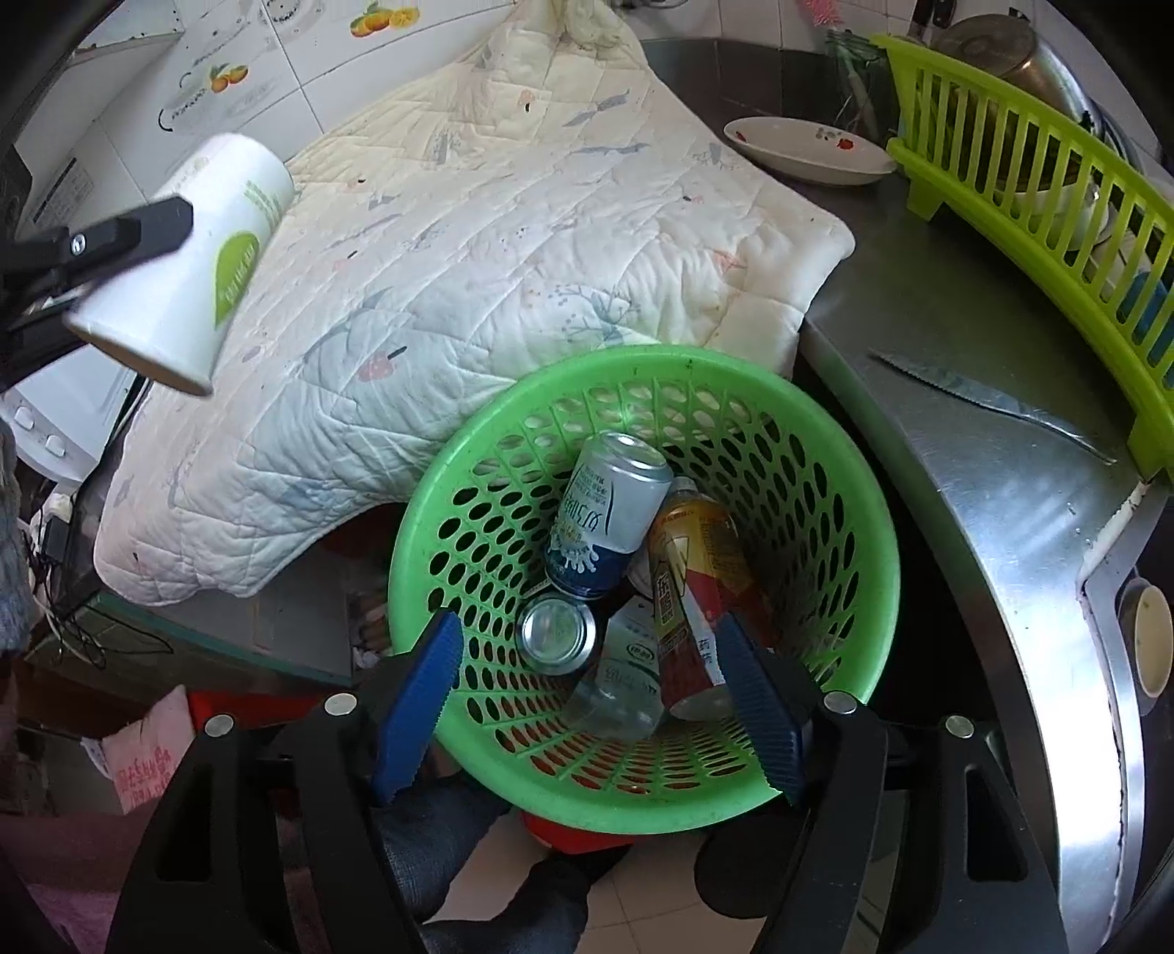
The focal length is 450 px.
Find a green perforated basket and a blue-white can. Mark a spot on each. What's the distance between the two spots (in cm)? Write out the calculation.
Green perforated basket: pixel (470, 514), depth ≈ 29.2 cm
Blue-white can: pixel (606, 514), depth ≈ 29.1 cm
Offset across the image ≈ 8.9 cm
Depth offset = 29.2 − 29.1 = 0.1 cm
Distance = √(offset across the image² + depth offset²) = √(8.9² + 0.1²) = 8.9 cm
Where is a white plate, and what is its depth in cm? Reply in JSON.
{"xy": [807, 149], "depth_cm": 33.8}
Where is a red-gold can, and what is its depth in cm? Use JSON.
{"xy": [695, 579], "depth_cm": 26.5}
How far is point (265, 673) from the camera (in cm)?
70.6
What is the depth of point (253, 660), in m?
0.62
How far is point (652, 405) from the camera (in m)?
0.30
